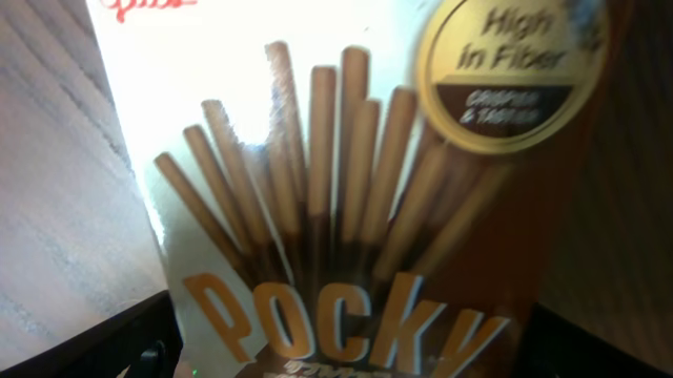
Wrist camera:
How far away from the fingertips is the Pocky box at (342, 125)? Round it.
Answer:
6 cm in a straight line.
